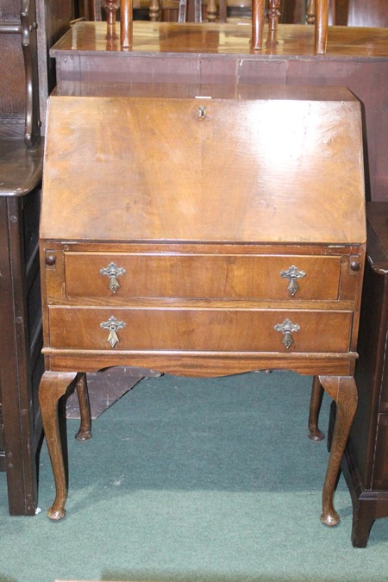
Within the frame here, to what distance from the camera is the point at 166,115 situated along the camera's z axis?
2258 mm

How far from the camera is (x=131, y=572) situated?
7.73 feet

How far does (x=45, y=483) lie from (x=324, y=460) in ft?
3.23

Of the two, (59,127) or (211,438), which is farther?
(211,438)

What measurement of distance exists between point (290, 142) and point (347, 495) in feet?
4.03

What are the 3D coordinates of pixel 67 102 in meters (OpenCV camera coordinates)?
(-0.35, -0.52, 2.24)

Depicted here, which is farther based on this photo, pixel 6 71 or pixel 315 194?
pixel 6 71

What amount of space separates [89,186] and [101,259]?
20 cm

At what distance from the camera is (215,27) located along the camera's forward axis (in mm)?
3434

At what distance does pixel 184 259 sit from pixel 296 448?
109 cm

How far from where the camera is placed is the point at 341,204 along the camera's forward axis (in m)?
2.23

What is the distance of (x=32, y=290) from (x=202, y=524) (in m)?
0.92

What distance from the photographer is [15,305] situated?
235 cm

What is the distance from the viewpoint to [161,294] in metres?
2.27

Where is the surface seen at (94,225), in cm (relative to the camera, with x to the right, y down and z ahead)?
(-27, -18, 220)

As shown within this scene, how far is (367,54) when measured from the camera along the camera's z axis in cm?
263

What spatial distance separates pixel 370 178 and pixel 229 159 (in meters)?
0.71

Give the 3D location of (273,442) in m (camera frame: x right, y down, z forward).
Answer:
(0.30, 0.56, 3.02)

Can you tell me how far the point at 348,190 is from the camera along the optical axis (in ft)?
7.34

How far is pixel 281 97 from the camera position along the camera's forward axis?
2357 millimetres

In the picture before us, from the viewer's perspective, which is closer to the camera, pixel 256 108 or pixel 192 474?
pixel 256 108
